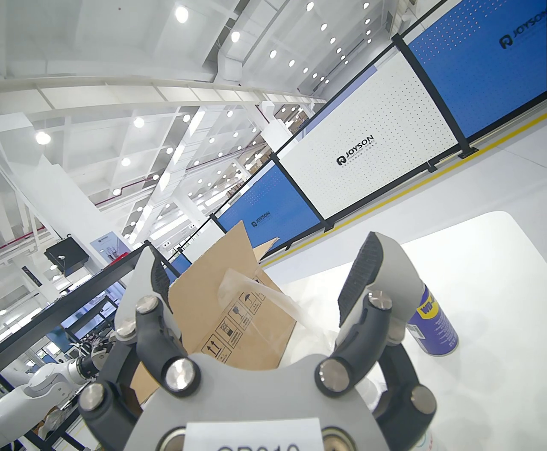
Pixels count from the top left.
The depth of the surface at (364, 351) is 6 centimeters.
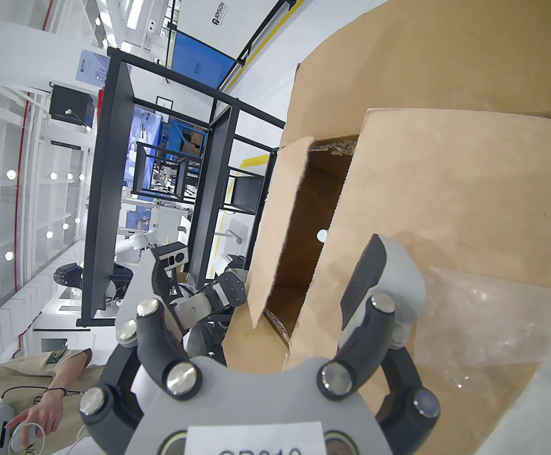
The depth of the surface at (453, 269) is 11 centimeters.
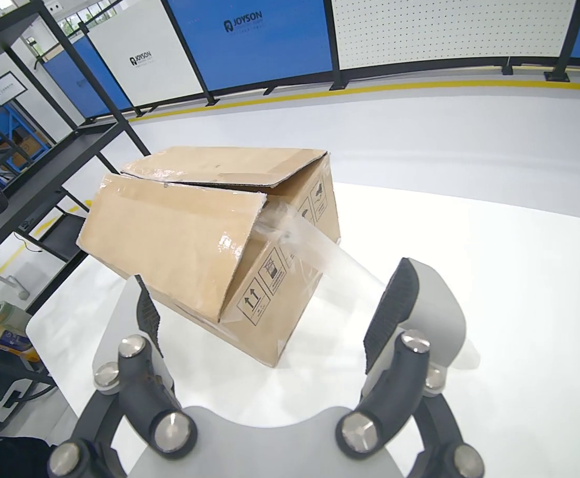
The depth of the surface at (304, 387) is 30 centimeters.
